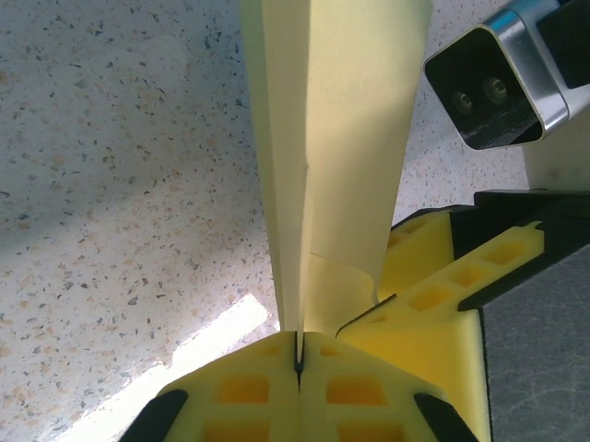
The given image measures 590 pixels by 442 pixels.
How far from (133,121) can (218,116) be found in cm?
4.2

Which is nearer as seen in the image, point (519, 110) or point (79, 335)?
point (519, 110)

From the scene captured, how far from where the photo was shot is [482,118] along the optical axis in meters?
0.129

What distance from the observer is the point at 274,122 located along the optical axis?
105mm

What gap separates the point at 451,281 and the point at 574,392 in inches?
1.44

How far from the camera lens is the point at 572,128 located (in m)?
0.118

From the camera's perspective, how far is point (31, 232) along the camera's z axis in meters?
0.139

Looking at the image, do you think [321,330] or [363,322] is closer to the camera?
[363,322]

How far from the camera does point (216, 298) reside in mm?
184

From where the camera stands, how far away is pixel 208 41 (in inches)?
7.02

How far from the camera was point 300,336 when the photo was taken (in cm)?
8.4

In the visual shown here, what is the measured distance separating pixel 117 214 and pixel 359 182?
0.348ft

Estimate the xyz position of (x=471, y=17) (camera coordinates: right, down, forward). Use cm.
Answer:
(15.9, -18.2, 31.9)

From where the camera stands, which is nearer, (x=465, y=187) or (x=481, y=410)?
(x=481, y=410)

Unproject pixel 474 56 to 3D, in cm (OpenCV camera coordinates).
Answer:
(6.0, -5.5, 11.9)

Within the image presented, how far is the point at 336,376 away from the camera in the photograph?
0.069 metres

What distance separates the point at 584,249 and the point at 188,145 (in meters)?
0.156

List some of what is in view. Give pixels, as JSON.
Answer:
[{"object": "paper", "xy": [332, 138]}]
